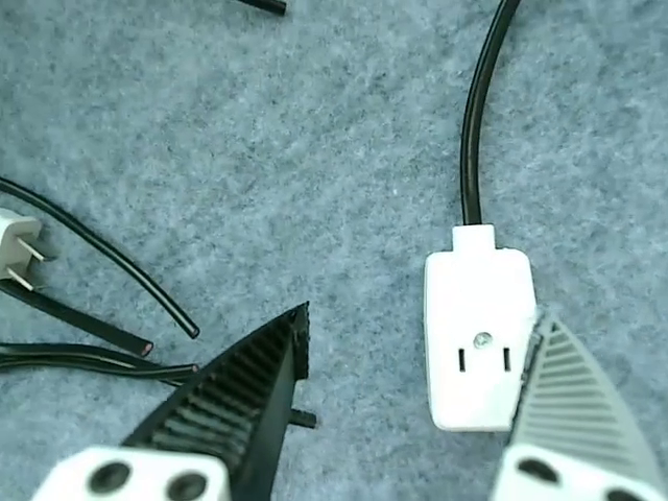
camera to the white outlet socket located at <479, 339> longer than camera to pixel <240, 329>?
Answer:
No.
camera to the loose two-prong plug located at <16, 244> longer than camera to pixel <644, 293>?
Answer:
Yes.
camera to pixel <30, 292> longer than camera to pixel <190, 34>?
Answer:
Yes.
Give me the range from the camera to pixel <111, 147>. In millimeters, please.
Answer:
160
Please give distance of the loose two-prong plug located at <16, 244> from the white outlet socket located at <479, 339>. In millimeters, please.
Answer:
157
distance from camera to pixel <374, 404>, in millimeters?
Answer:
161
Measure the straight-line distance from pixel <111, 147> to pixel <644, 293>. In millimeters, please.
Answer:
174
